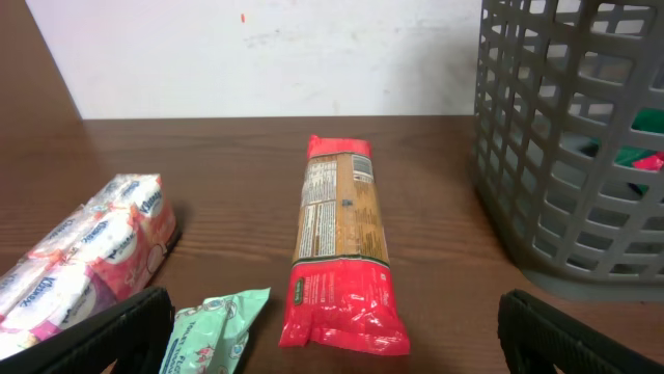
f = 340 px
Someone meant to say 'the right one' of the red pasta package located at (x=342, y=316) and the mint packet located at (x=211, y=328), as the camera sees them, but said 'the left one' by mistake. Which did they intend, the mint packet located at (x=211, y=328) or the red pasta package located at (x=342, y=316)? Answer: The red pasta package
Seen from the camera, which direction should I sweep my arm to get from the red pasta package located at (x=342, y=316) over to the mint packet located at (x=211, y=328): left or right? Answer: Left
